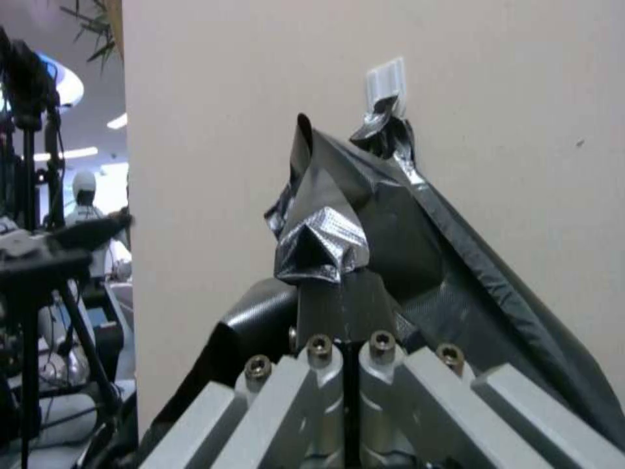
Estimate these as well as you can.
The camera sees the point at (357, 21) at a depth of 36.6 centimetres.
The camera's distance to the point at (25, 181) is greater than its distance to the point at (333, 53) by 61.5 centimetres.
From the look of it, the point at (396, 36) is 33.8 centimetres from the camera.
